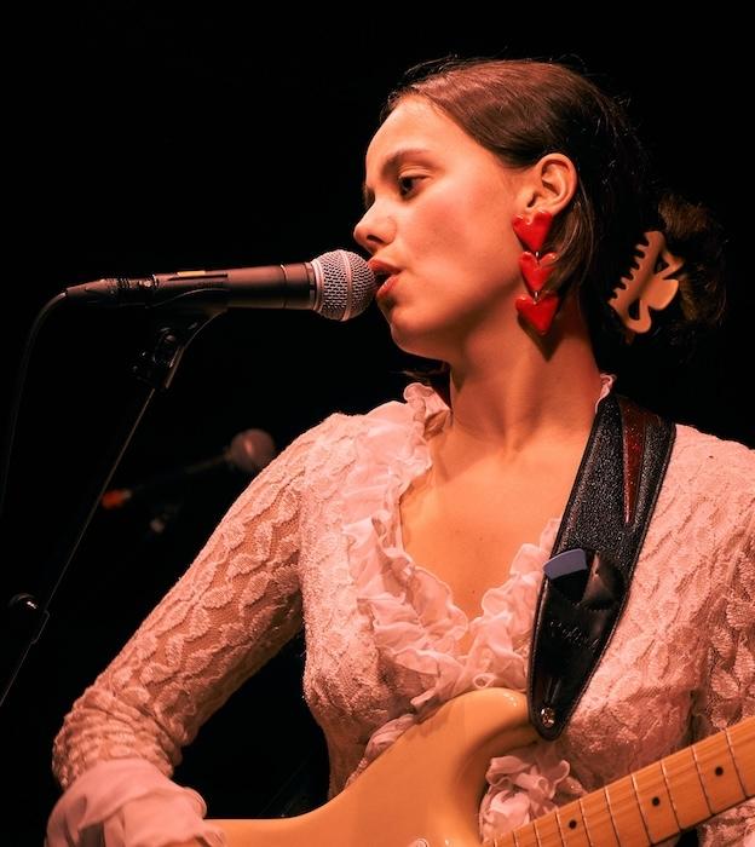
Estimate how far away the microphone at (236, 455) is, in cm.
220.7
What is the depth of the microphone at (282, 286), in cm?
178.5
